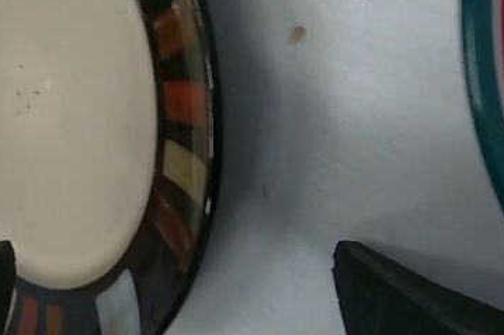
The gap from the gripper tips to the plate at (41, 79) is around 4.1 in.
